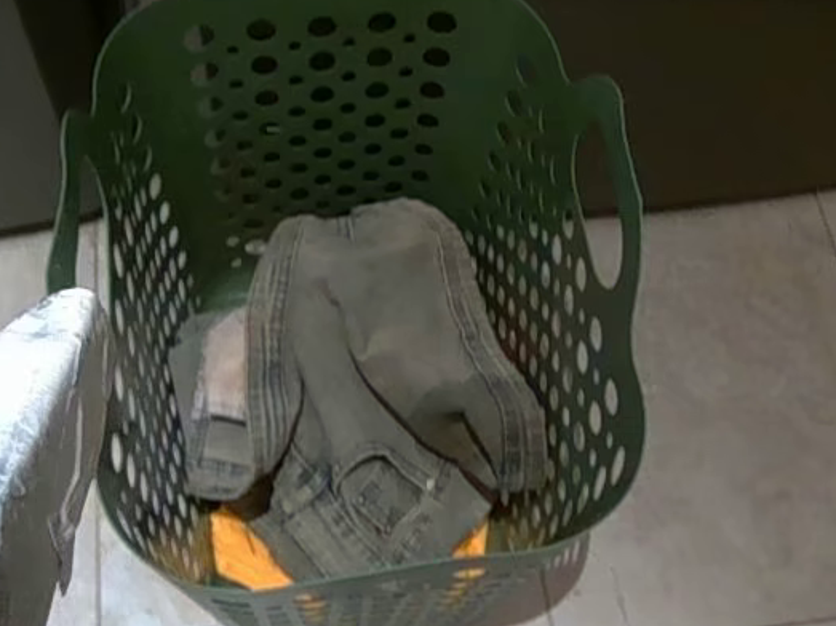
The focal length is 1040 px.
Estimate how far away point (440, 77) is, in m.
0.741
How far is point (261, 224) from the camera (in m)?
0.840
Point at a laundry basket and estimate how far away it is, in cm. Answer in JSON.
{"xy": [304, 96], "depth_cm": 74.0}
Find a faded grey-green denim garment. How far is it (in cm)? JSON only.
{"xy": [397, 431], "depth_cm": 73.3}
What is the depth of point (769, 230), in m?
0.995
